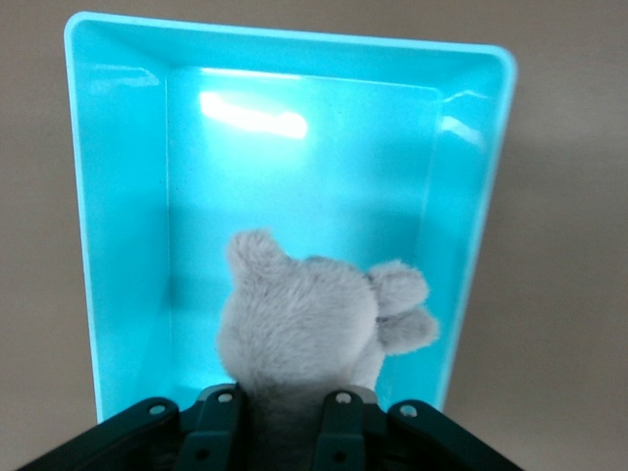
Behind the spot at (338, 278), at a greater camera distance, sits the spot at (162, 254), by 20.0 cm.
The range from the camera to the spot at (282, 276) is 12.6 cm.
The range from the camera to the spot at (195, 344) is 36.6 cm.
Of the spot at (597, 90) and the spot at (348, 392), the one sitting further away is the spot at (597, 90).
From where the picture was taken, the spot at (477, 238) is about 22.4 cm away.
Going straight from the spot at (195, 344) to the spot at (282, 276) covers 27.7 cm.
